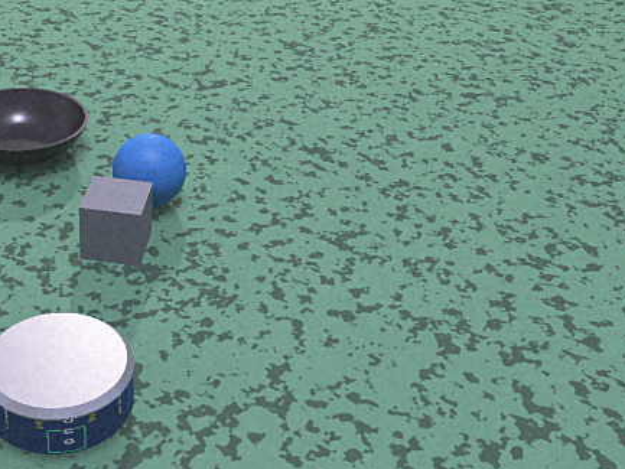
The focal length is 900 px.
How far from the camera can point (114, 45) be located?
3.071 feet

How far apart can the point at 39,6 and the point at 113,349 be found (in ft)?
2.108

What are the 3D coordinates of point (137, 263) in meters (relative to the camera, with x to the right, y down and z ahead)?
(-0.122, 0.021, 0.621)

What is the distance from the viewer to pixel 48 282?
23.40 inches

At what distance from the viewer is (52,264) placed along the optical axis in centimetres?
61.1

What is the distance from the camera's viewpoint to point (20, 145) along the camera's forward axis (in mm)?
733

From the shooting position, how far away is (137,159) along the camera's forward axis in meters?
0.648

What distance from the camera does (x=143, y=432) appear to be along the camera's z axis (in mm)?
498

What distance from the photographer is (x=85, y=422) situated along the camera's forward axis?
1.524ft

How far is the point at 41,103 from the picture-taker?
763 millimetres

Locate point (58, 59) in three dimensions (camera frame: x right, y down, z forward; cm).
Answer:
(-26.0, -17.9, 89.1)

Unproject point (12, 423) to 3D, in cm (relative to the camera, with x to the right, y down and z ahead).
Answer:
(-15.7, 10.0, 46.0)

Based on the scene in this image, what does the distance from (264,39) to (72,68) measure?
0.225 meters

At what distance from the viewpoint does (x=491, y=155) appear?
82.0 cm
